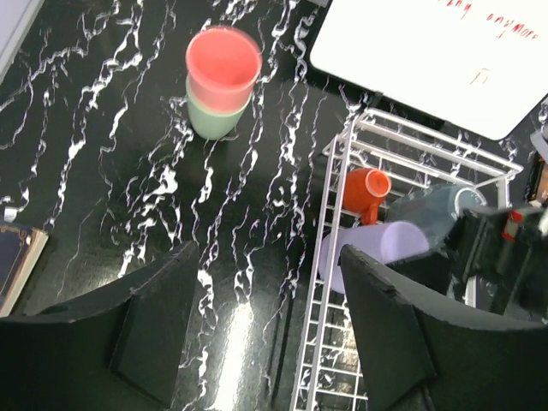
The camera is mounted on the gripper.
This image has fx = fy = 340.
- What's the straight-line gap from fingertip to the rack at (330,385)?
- 391 mm, roughly.
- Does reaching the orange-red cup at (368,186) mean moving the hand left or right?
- My answer: right.
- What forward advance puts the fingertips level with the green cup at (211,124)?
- That'd be 278 mm.
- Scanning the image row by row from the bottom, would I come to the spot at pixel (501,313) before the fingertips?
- Yes.
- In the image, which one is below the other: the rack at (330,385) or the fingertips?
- The rack at (330,385) appears below the fingertips in the image.
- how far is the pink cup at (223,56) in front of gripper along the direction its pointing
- Around 300 mm forward.
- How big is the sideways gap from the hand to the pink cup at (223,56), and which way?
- Estimate: 59 mm to the left.
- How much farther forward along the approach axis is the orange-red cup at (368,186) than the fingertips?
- 221 mm in the pointing direction.
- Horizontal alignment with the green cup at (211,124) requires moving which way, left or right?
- Left!
